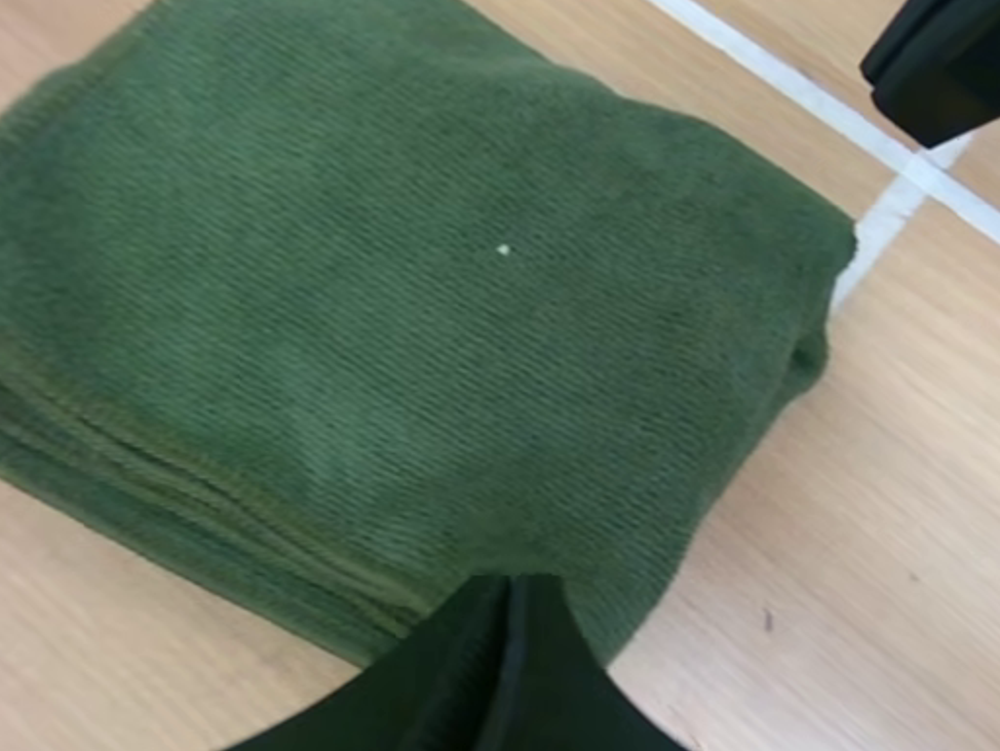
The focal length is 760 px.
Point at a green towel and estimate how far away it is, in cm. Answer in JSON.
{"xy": [359, 311], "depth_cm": 17.6}
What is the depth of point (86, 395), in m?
0.165
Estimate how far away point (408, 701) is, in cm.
7.7
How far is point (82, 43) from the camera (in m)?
0.244
